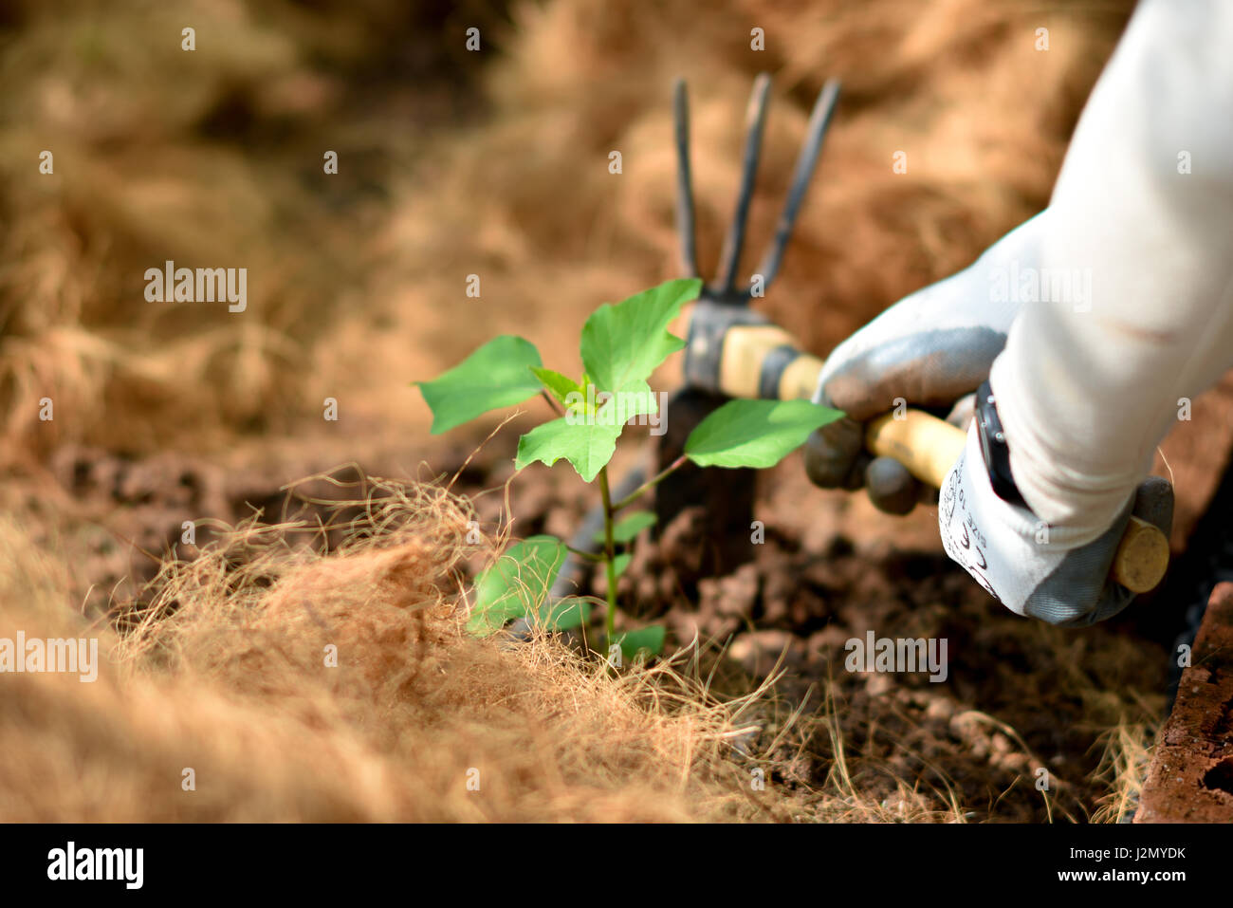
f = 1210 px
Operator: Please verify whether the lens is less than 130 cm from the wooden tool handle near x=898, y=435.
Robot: yes
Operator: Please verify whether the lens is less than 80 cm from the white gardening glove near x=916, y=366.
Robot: yes
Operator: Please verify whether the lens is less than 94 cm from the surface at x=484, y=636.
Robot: yes
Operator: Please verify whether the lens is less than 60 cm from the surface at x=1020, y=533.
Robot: yes
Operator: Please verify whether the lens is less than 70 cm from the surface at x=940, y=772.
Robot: yes
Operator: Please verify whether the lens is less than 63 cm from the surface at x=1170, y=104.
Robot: yes
